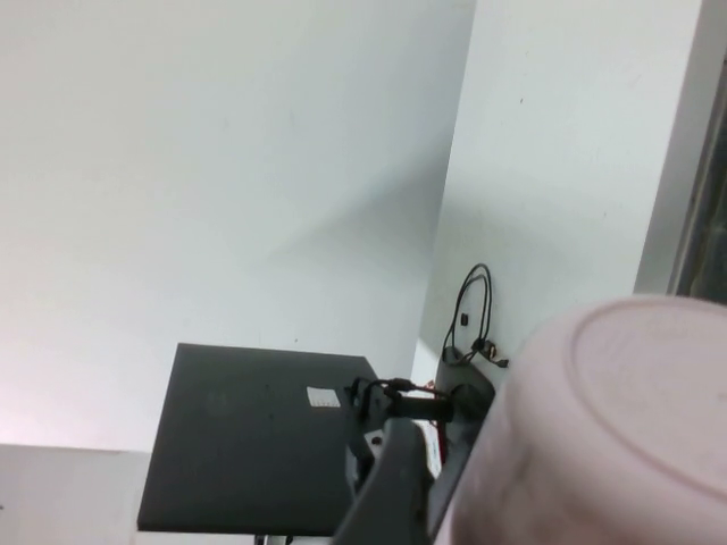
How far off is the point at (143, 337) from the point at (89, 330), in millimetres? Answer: Approximately 89 millimetres.
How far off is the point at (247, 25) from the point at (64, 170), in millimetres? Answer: Approximately 371 millimetres.
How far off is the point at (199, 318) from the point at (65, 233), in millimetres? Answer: Approximately 260 millimetres.
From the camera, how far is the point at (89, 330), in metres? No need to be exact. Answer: Somewhere near 1.18 metres.
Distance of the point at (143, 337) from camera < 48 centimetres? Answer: No
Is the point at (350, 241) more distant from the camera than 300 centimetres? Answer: No
